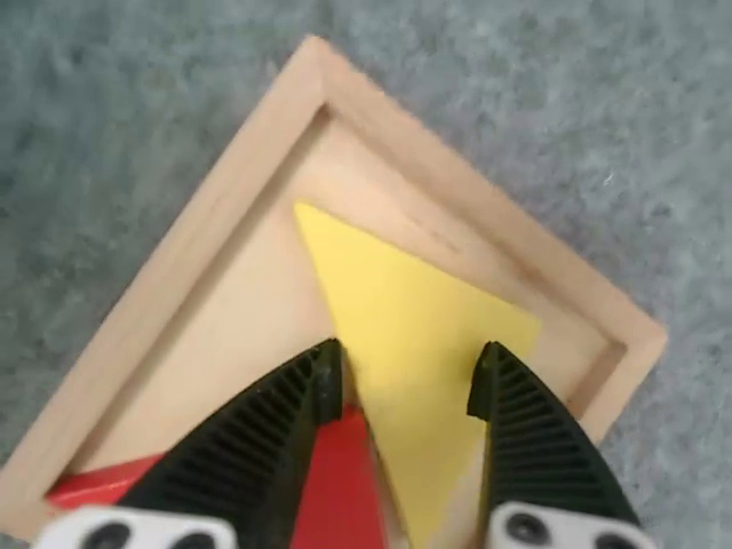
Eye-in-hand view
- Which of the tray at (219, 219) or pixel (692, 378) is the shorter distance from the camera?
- the tray at (219, 219)
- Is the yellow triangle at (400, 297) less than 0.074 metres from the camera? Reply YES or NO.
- NO
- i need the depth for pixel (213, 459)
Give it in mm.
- roughly 89 millimetres
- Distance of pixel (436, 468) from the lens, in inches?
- roughly 5.6 inches
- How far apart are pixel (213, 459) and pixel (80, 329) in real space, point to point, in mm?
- roughly 53 millimetres
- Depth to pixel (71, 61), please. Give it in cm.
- roughly 11.0 centimetres
